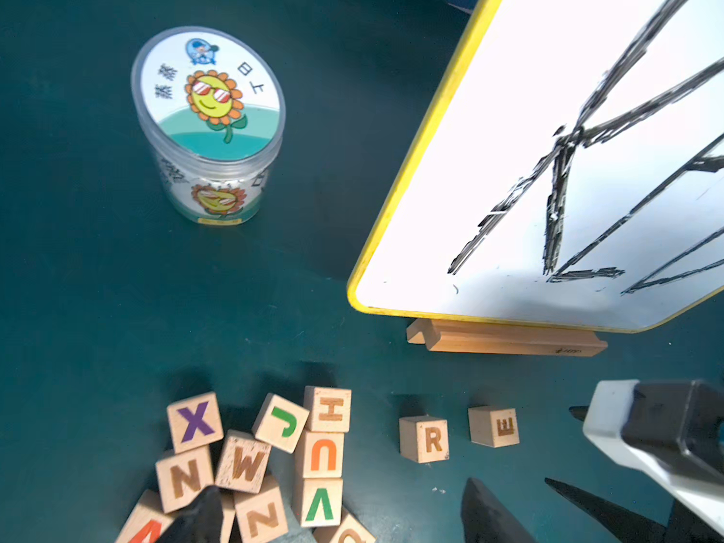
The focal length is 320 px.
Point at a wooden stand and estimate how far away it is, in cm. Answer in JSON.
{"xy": [443, 335], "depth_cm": 24.5}
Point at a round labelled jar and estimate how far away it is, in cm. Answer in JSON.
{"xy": [208, 98], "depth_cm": 18.4}
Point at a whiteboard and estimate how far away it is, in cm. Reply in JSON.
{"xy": [610, 150], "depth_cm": 16.0}
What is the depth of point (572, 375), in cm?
36.7
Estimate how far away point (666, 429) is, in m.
0.134
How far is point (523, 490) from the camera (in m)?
0.322
